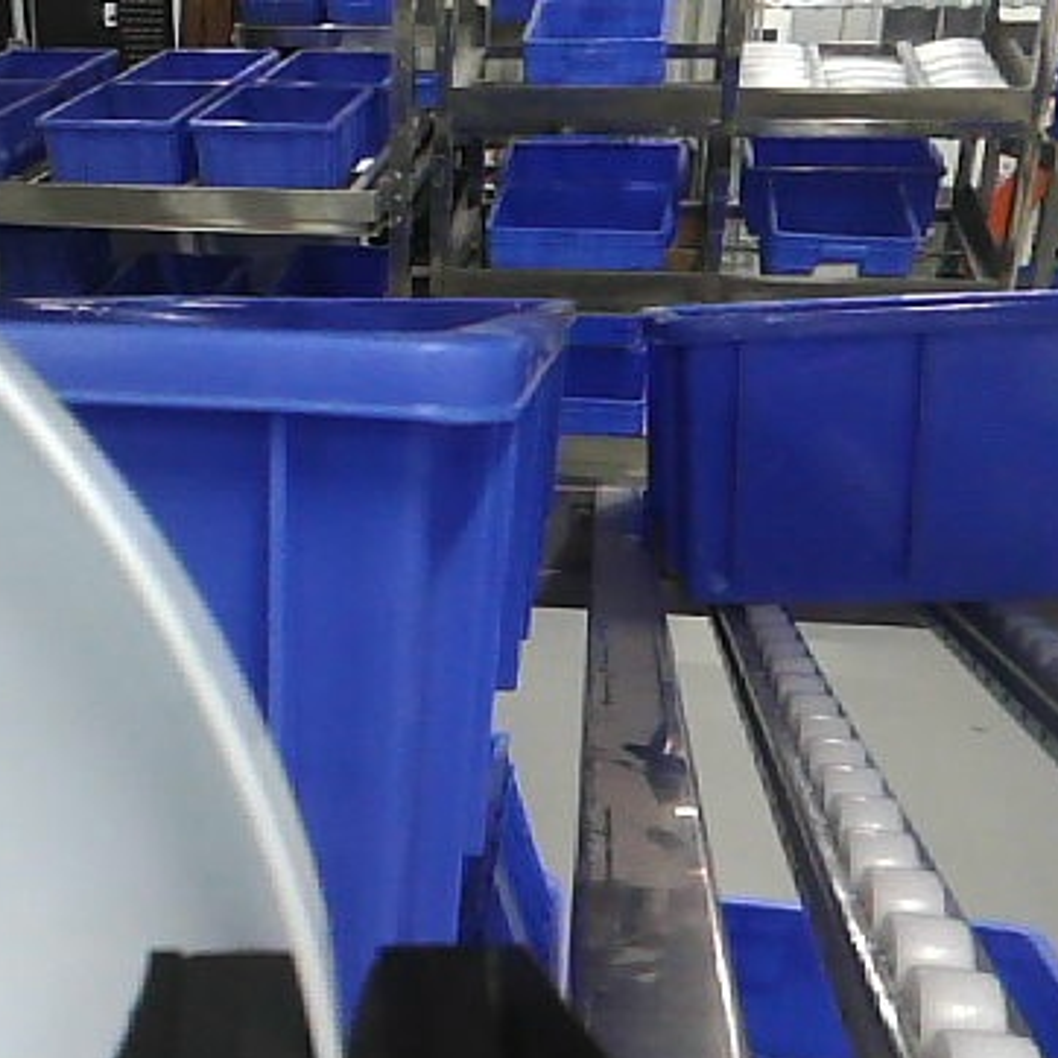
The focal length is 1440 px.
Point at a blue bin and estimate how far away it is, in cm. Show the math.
Position in the image: (1050, 445)
Endpoints: (954, 299), (957, 600)
Size in the image = sqrt((957 - 954)^2 + (600 - 299)^2) = 301 px
Physical size ≈ 17.5 cm
Depth = focal length * physical size / size in the image = 1440 * 17.5 / 301 = 83.7 cm
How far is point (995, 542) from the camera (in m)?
0.84
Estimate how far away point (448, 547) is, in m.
0.30
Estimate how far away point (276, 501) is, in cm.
28.4
